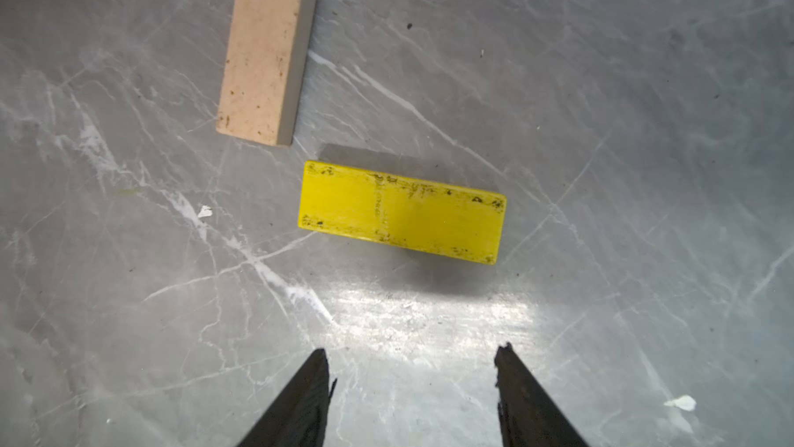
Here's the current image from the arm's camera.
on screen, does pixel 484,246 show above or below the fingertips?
above
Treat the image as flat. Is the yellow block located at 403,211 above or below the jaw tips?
above
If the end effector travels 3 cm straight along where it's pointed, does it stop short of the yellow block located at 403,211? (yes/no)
yes
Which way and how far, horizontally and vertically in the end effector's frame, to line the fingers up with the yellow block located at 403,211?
left by 0.6 cm, up by 2.4 cm
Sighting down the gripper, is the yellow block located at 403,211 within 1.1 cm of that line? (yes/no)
no
